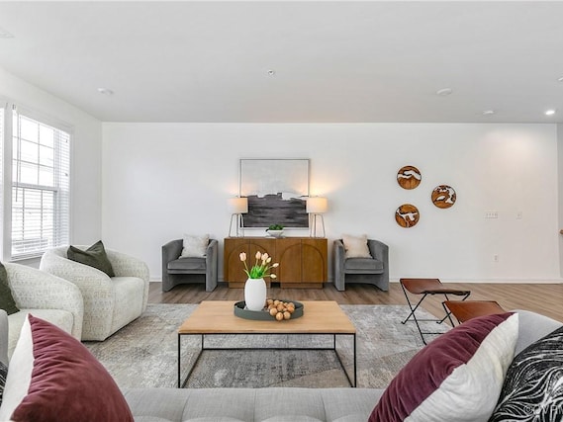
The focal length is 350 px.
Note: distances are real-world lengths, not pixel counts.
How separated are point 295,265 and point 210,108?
106 inches

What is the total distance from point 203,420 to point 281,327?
1.12 metres

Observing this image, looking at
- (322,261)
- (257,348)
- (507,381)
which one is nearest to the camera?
(507,381)

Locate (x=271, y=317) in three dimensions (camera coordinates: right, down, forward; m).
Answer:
(-0.07, 0.74, 2.43)

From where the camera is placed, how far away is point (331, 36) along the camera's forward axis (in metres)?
3.07

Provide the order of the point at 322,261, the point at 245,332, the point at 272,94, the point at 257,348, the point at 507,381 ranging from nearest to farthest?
the point at 507,381 < the point at 245,332 < the point at 257,348 < the point at 272,94 < the point at 322,261

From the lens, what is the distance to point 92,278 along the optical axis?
10.2 feet

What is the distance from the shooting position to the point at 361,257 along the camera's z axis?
552 centimetres

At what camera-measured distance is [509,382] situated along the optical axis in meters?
0.88

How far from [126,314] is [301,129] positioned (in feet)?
13.2

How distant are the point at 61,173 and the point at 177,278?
7.42 feet

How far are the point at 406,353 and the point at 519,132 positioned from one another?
5092 millimetres

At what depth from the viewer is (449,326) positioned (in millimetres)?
3664

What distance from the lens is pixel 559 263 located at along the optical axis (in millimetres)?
6138

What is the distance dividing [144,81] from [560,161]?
21.9 ft

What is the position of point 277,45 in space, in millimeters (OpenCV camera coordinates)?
(-40, -1514, 3239)

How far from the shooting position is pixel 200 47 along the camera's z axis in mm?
3264

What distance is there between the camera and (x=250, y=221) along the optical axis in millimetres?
5962

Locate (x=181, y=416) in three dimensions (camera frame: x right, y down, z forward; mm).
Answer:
(-357, 732, 1246)

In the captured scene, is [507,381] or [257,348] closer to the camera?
[507,381]

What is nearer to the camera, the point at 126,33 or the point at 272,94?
the point at 126,33

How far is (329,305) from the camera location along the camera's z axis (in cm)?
282
